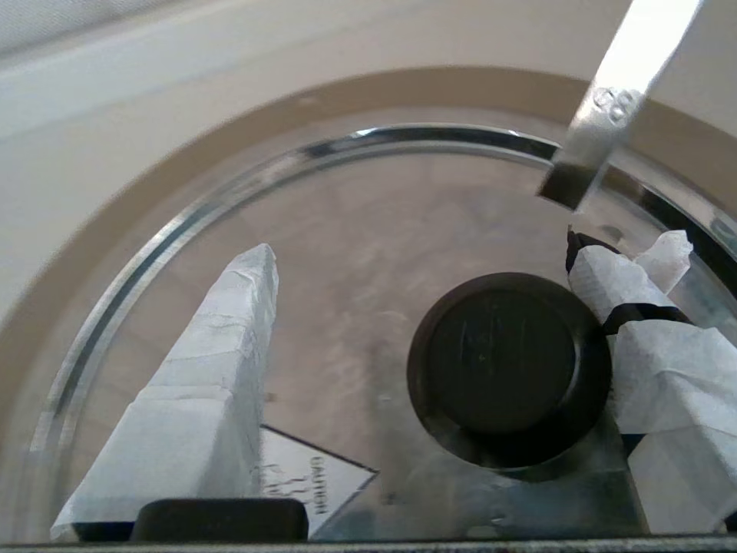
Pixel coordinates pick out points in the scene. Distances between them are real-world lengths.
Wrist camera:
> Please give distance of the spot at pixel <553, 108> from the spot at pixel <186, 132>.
around 15.7 centimeters
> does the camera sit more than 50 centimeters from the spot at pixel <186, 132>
no
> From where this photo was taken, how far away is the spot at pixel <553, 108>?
around 18.9 centimeters
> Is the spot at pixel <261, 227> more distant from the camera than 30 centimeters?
no
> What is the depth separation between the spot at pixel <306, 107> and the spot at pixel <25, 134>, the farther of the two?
around 3.1 centimeters
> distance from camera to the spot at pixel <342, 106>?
around 20.5 centimeters
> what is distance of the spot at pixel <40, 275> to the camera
around 19.0 centimeters
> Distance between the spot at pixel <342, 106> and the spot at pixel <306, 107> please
around 1.6 centimeters
